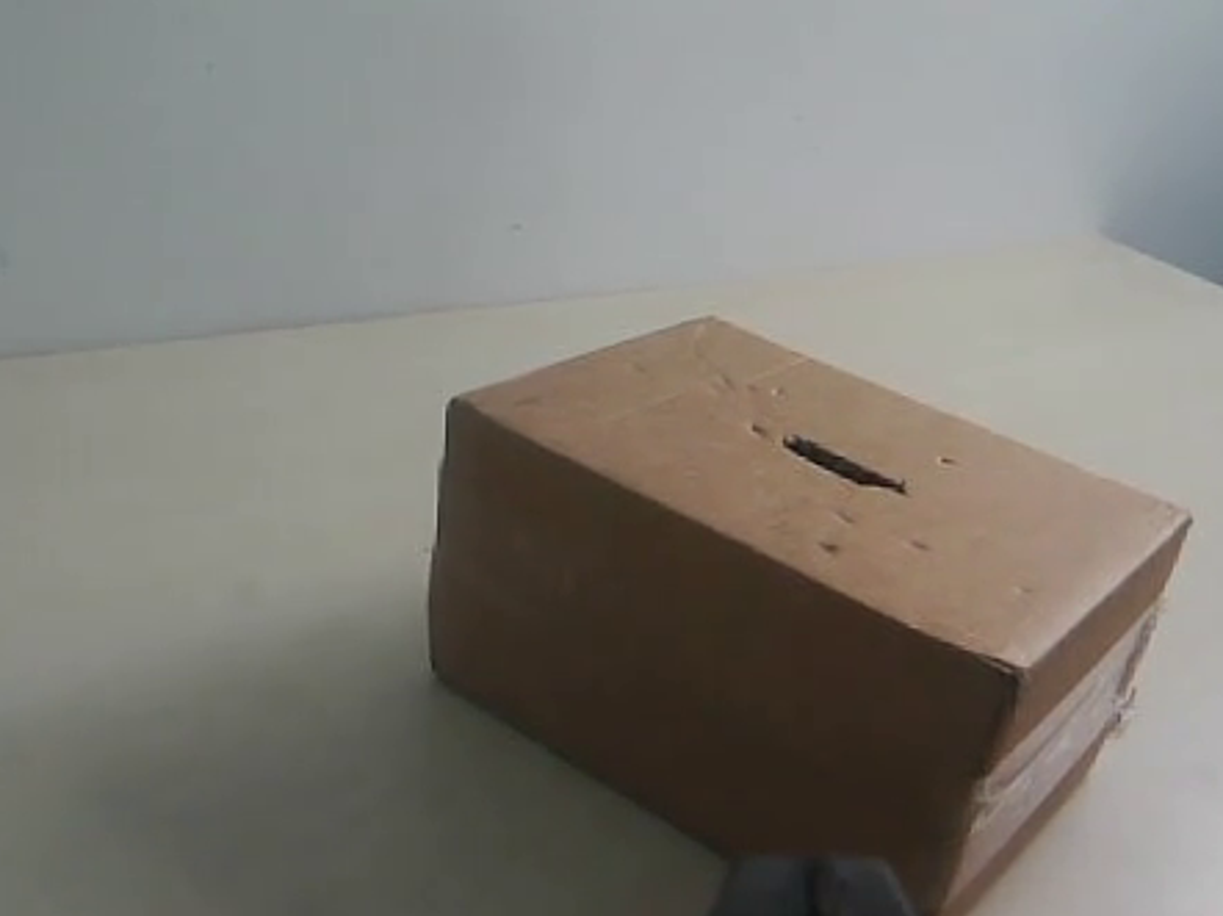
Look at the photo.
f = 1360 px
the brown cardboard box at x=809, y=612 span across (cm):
22.4
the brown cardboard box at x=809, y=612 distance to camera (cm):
35.8
